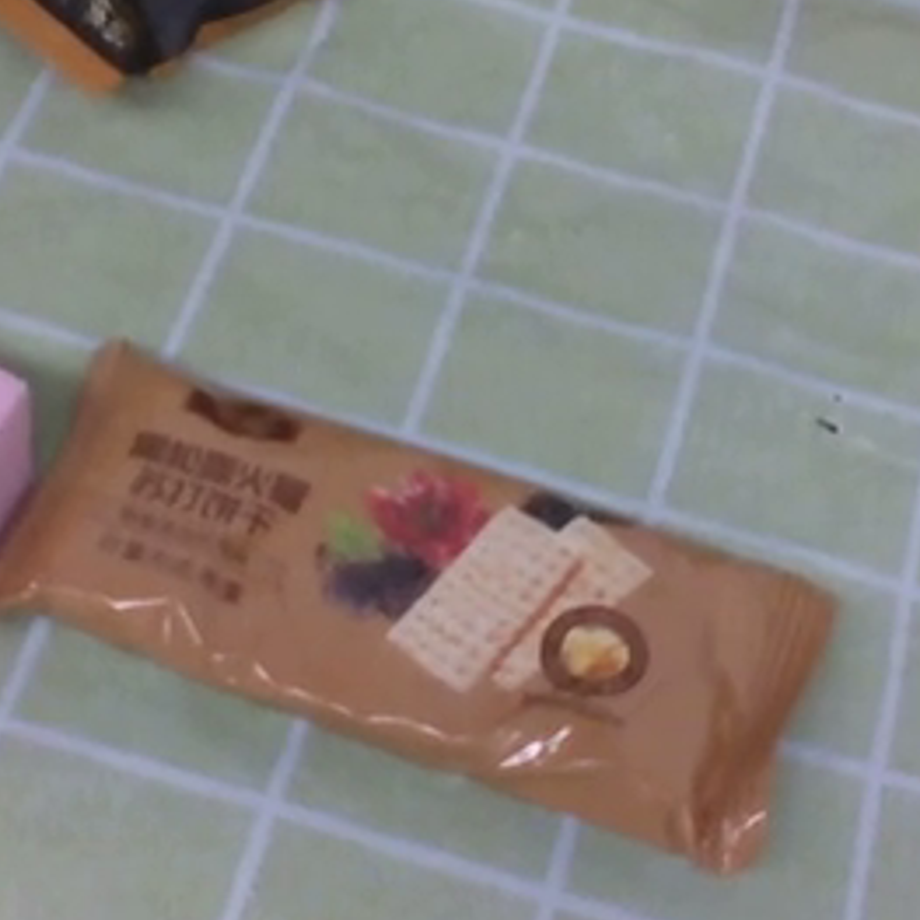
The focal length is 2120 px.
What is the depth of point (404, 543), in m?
0.362
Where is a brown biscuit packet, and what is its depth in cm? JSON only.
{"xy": [501, 634], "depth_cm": 35.4}
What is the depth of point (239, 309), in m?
0.410
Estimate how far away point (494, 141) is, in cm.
44.3
